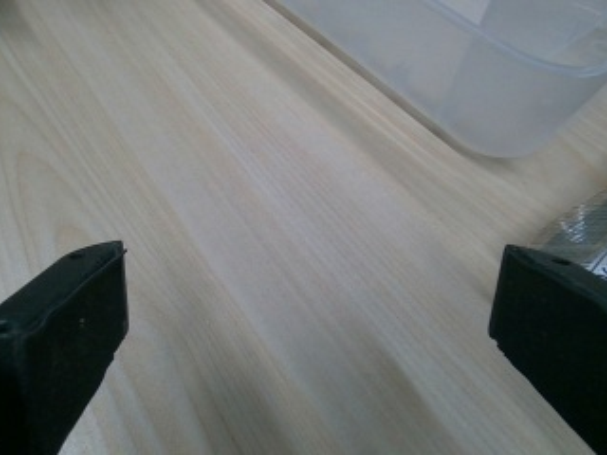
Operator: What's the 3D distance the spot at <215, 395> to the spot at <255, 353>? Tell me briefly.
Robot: Estimated: 1.7 cm.
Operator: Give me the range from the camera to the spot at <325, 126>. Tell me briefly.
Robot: About 17.6 cm.
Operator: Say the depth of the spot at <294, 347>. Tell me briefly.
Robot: Maybe 12.7 cm.
